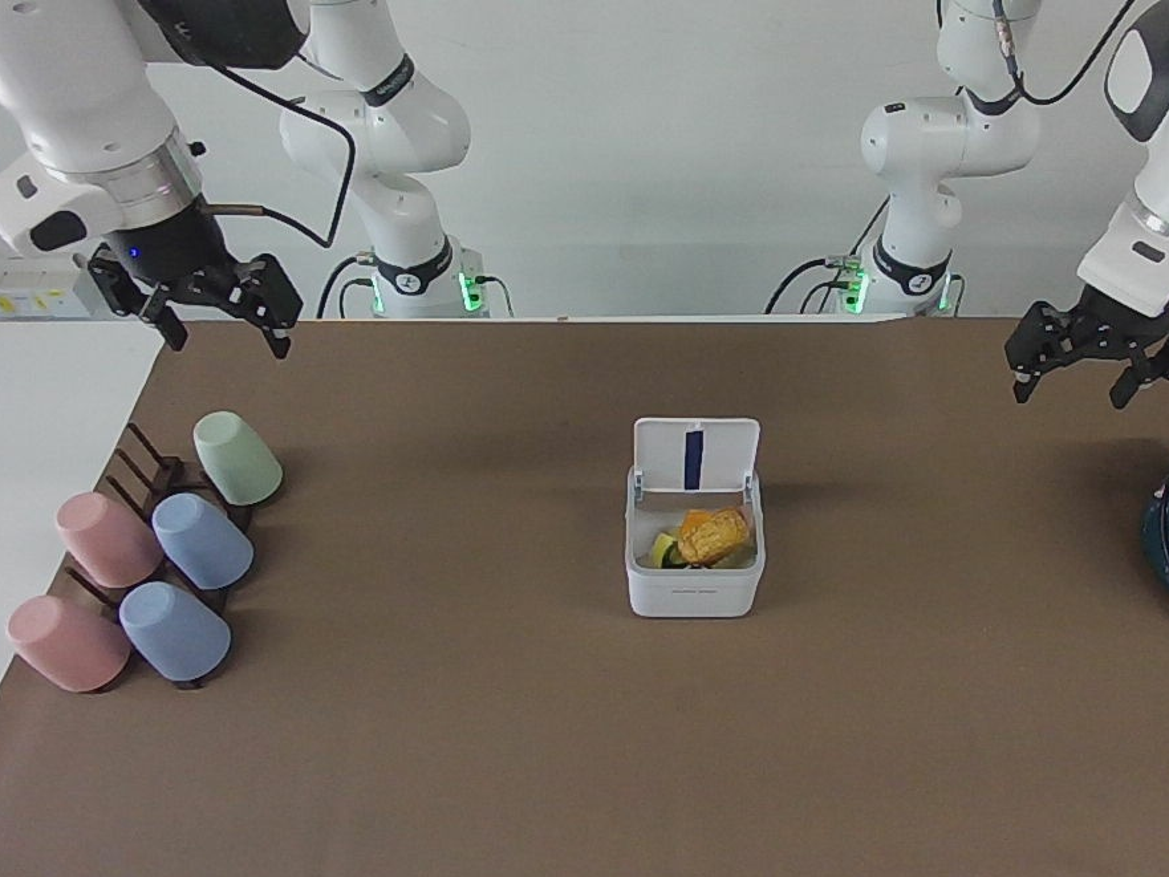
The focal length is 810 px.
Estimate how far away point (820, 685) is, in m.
0.907
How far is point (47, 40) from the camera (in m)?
0.456
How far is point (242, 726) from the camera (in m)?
0.867
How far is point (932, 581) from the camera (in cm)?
98.9
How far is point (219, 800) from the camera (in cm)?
82.3
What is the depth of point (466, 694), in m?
0.895
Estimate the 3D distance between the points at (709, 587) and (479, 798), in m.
0.320
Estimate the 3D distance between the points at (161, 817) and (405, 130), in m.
0.859
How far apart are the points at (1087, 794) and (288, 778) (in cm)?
82.6
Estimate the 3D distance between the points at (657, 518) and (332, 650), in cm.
40.6
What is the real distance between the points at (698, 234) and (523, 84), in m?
0.515
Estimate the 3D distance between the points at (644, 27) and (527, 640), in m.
1.175
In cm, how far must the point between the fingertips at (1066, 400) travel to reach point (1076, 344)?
8.6
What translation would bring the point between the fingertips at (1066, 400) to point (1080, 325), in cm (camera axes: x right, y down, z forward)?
-3.0, -5.3, -8.7
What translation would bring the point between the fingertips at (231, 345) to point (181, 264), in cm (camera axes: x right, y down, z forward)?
2.9, -4.0, -12.2
